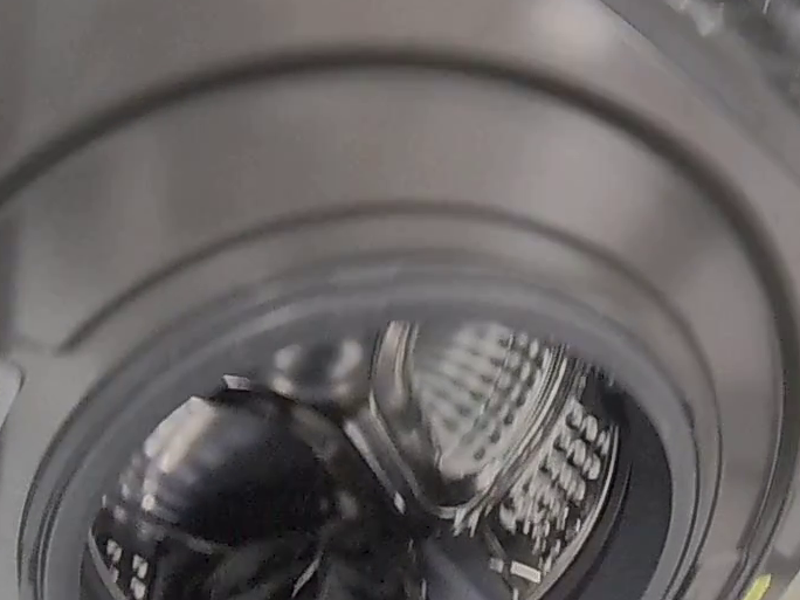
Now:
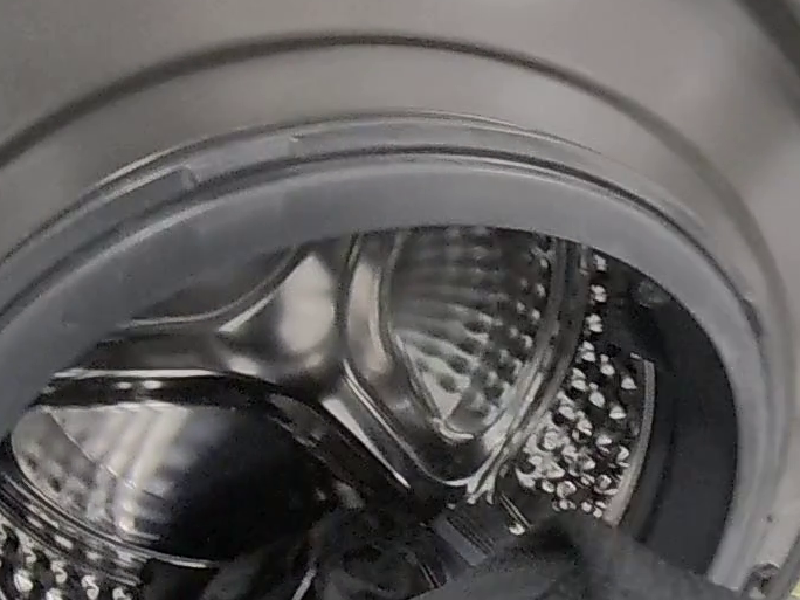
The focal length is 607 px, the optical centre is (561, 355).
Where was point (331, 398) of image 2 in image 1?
[351, 422]
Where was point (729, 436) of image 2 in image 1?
[665, 497]
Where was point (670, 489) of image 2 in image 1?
[619, 532]
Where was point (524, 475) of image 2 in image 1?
[507, 515]
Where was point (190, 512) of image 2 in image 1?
[209, 502]
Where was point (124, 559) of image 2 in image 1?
[144, 532]
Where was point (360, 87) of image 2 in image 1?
[433, 240]
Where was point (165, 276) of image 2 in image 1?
[300, 340]
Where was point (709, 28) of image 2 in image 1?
[671, 209]
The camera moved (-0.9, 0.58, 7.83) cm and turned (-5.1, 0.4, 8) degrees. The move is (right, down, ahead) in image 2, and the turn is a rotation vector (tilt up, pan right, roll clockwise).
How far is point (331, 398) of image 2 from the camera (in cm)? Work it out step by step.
Match in image 1: (351, 422)
Lens distortion: too large to triangulate
Depth: about 44.7 cm
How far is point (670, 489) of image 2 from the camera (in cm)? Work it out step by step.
Match in image 1: (619, 532)
Lens distortion: small
Without the rotation = (619, 532) rotated by (5.1, -0.4, -8) degrees = (633, 466)
Parallax in x = 633 - 670 = -37 px
Pixels from centre = 633 - 561 = 72 px
Depth = (focal length * move right - pixels from centre * move ahead) / parallax = (607 * (-0.9) - 72 * 7.83) / (-37) = (-546.3 - 563.76) / (-37) = -1110.06 / (-37) = 30.0 cm
